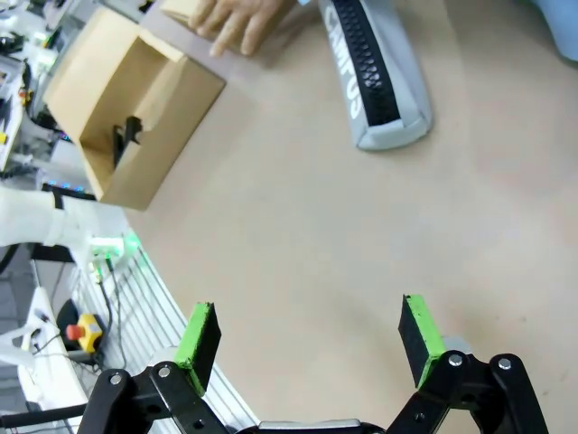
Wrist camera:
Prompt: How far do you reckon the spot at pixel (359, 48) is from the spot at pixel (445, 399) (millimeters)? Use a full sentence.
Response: Measured in 3D, the distance from the spot at pixel (359, 48) to the spot at pixel (445, 399) is 270 millimeters.

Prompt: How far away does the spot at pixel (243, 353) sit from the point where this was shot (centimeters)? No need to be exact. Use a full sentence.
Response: The distance between the lens and the spot at pixel (243, 353) is 37 centimeters.

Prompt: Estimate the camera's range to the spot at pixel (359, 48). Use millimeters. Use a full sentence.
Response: Along the camera's viewing axis, the spot at pixel (359, 48) is 254 millimeters out.

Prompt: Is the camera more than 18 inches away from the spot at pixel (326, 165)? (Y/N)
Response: N

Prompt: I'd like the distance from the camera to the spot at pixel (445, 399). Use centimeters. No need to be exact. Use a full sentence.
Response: Looking through the camera, the spot at pixel (445, 399) is about 8 centimeters away.

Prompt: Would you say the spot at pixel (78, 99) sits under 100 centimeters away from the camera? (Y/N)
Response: Y

